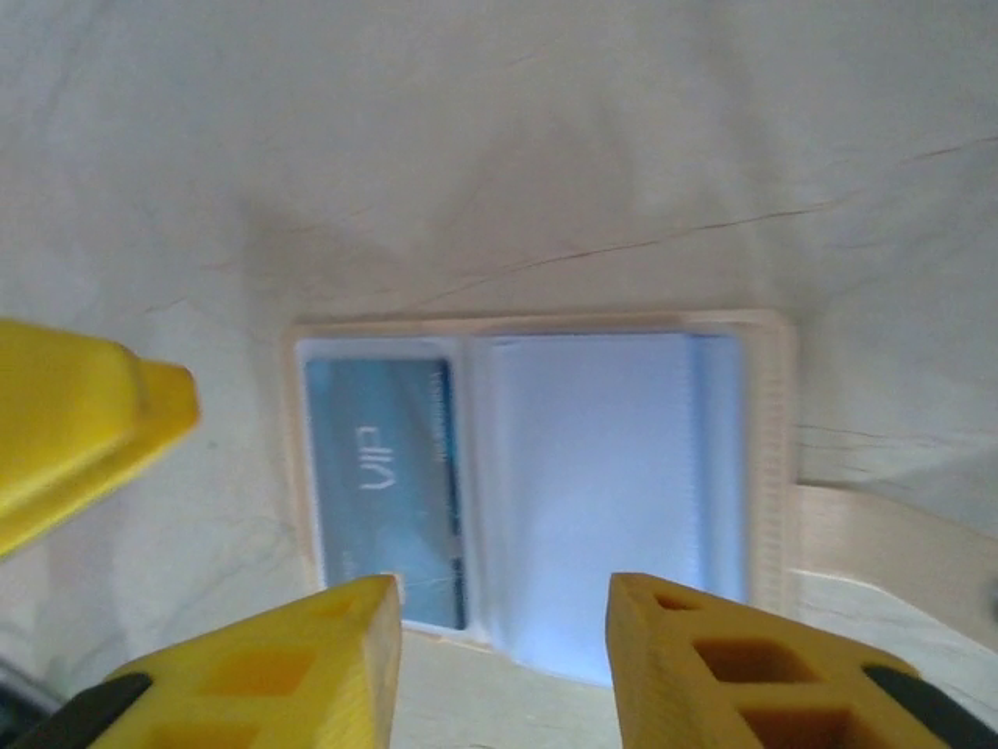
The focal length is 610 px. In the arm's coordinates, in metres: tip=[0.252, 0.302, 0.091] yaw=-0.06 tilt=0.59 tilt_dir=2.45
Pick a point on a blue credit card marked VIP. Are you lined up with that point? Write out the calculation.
Blue credit card marked VIP: pixel (379, 412)
Spot straight below the gripper: (633, 484)
Offset right in the image ≈ -0.084 m
Offset up in the image ≈ 0.012 m
Image right, in the arm's axes = (cos(yaw), sin(yaw)) = (cos(-0.06), sin(-0.06)) = (0.998, -0.060)
Image up, in the arm's axes = (-sin(yaw), cos(yaw)) = (0.060, 0.998)
Move = offset right × image right + offset up × image up = -0.084 × (0.998, -0.060) + 0.012 × (0.060, 0.998) = (-0.083, 0.017) m
Goal = tip + move = (0.252, 0.302) + (-0.083, 0.017) = (0.169, 0.319) m
Length of the move = √((-0.083)² + 0.017²) = 0.085 m
Lined up (within 0.02 m)? 0.085 ≥ 0.02, so no
